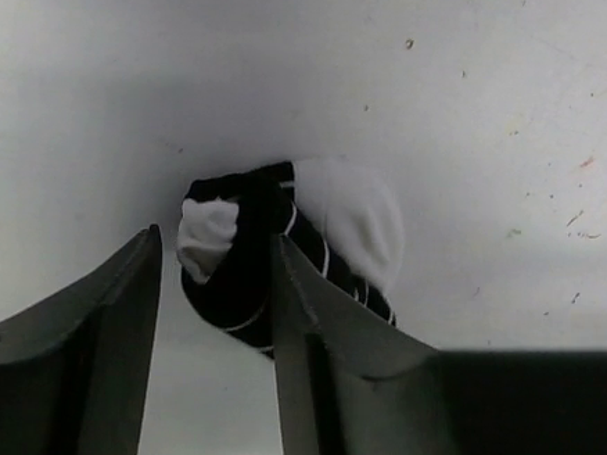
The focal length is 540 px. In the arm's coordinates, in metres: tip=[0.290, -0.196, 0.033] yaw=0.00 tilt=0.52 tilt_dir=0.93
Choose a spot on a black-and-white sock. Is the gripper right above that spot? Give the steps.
Black-and-white sock: pixel (331, 207)
Spot straight below the gripper: (213, 240)
Offset right in the picture: about 0.046 m
Offset up in the picture: about -0.006 m, ignoring height (the point only appears above the landing spot because of the viewpoint)
Picture right, in the arm's axes = (cos(yaw), sin(yaw)) = (cos(0.00), sin(0.00)) = (1.000, 0.000)
Picture up, in the arm's axes = (-sin(yaw), cos(yaw)) = (0.000, 1.000)
Move = offset right * picture right + offset up * picture up = 0.046 * (1.000, 0.000) + (-0.006) * (0.000, 1.000) = (0.046, -0.006) m
Goal = tip + move = (0.290, -0.196) + (0.046, -0.006) = (0.336, -0.202) m
Length of the move = sqrt(0.046^2 + (-0.006)^2) = 0.046 m
Lined up (within 0.02 m)? 0.046 >= 0.02, so no
